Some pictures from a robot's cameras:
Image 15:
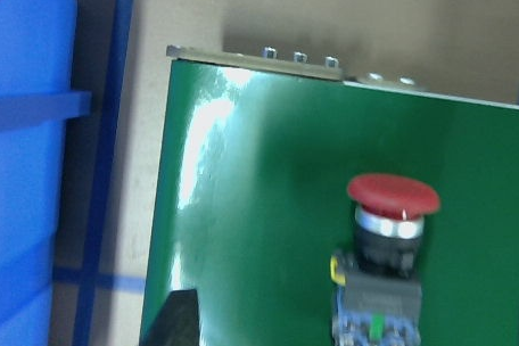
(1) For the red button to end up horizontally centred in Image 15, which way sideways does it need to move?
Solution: left
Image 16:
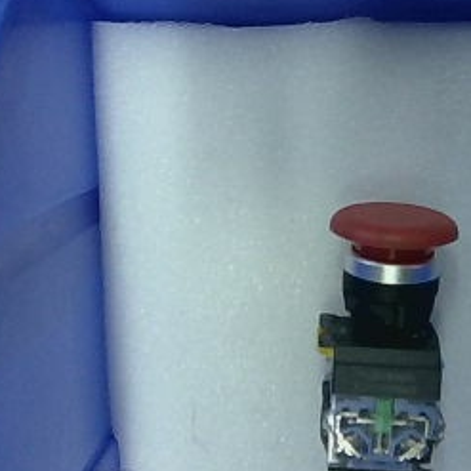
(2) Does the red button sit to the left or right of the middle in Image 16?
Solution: right
